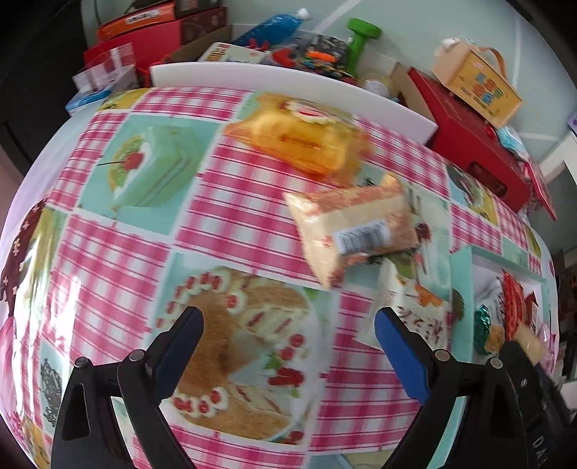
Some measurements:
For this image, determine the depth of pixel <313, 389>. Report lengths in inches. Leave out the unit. 4.8
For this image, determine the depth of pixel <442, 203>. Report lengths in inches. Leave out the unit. 7.7
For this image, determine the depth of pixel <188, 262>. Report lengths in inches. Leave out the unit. 5.5
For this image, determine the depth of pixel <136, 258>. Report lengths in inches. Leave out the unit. 5.3
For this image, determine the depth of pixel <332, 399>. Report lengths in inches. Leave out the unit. 4.8
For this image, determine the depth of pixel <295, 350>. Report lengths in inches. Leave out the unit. 5.2
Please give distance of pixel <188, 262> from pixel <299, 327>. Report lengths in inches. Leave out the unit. 3.4
